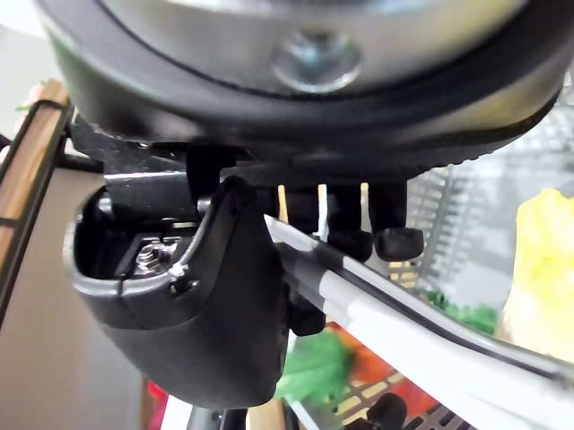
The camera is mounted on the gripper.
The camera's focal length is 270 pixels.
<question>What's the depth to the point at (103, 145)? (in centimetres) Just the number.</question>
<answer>6.2</answer>
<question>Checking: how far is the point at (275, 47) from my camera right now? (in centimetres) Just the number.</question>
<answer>4.2</answer>
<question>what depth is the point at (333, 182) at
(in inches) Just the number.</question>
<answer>3.7</answer>
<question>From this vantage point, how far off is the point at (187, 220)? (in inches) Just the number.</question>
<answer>2.6</answer>
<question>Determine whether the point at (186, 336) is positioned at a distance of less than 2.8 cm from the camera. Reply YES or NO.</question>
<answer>NO.</answer>
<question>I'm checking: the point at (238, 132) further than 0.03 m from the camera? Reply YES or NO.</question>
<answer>YES.</answer>
